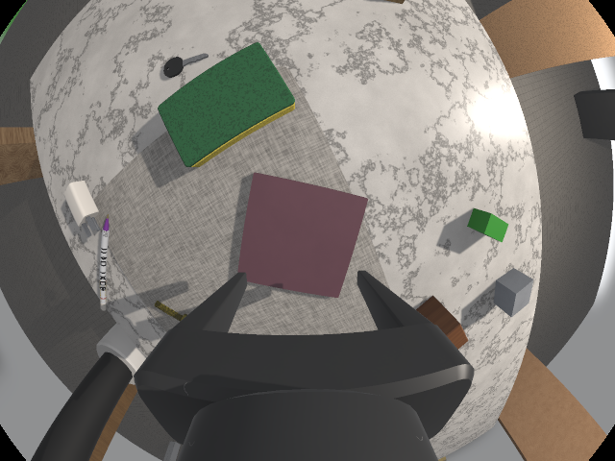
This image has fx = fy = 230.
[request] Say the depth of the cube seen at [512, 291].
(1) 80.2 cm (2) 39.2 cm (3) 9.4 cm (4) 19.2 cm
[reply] (4) 19.2 cm
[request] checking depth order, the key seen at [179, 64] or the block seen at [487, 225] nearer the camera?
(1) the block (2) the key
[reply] (2) the key
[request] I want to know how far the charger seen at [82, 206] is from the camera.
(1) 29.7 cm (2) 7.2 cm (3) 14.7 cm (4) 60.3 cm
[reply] (3) 14.7 cm
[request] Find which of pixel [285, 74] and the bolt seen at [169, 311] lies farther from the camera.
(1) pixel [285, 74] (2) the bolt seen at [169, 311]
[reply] (2) the bolt seen at [169, 311]
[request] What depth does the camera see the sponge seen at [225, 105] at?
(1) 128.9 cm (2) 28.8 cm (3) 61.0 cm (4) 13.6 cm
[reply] (4) 13.6 cm
